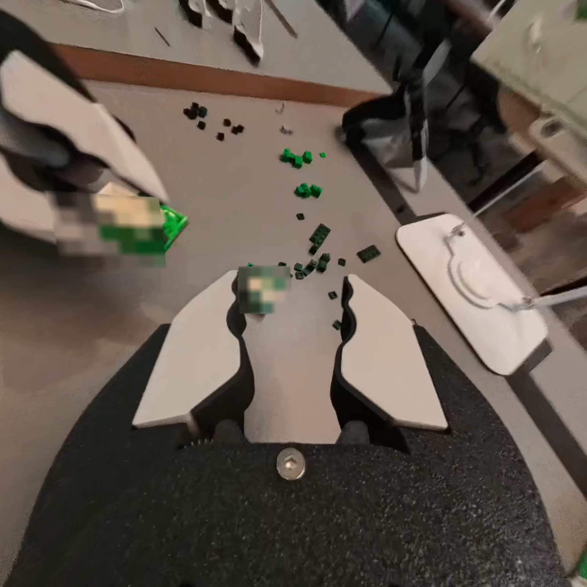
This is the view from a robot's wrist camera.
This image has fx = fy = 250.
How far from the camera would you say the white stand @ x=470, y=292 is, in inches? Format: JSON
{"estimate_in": 13.1}
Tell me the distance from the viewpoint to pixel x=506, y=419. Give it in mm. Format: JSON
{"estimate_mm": 268}
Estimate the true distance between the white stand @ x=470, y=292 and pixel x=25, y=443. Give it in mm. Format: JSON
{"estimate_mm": 450}
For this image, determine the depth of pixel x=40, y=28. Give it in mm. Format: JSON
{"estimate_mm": 262}
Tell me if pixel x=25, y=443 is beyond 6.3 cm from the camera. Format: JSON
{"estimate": true}
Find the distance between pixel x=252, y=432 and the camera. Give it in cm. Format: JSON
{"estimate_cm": 18.9}
